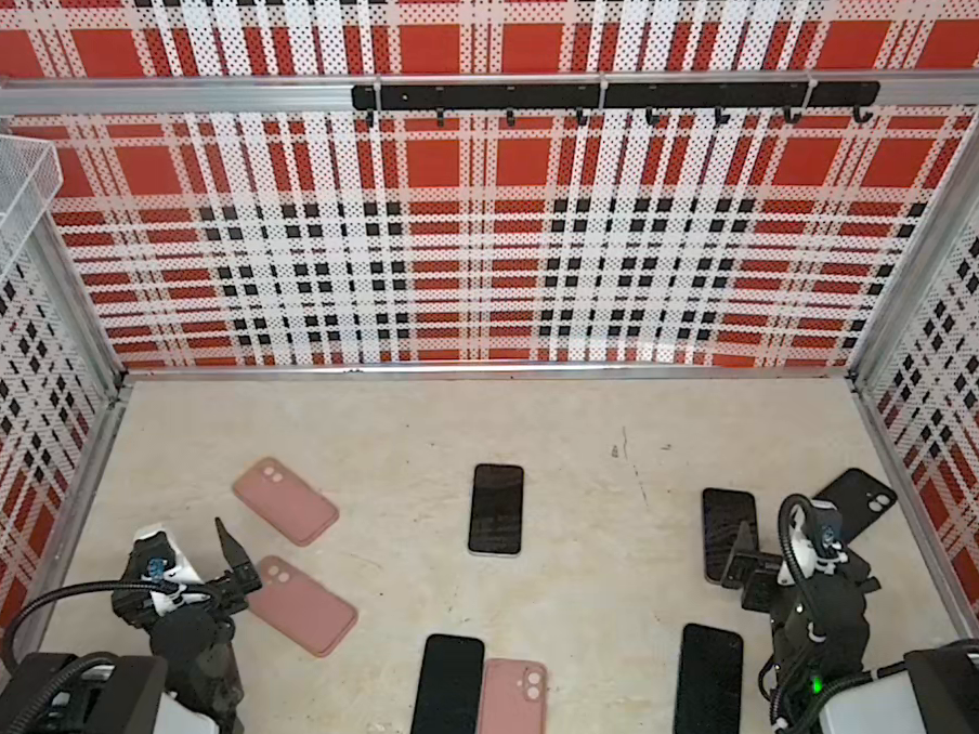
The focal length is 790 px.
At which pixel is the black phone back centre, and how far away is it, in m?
(496, 498), 1.077 m
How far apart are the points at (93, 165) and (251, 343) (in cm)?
34.6
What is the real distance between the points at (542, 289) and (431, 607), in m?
0.51
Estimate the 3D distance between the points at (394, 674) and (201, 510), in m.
0.36
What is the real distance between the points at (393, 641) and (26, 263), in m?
0.70
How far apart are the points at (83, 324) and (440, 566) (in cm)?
63.2
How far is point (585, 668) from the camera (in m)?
0.93
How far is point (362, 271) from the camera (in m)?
1.15
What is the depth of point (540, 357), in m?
1.27
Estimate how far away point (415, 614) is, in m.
0.97
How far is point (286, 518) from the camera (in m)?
1.08
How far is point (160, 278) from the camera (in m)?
1.14
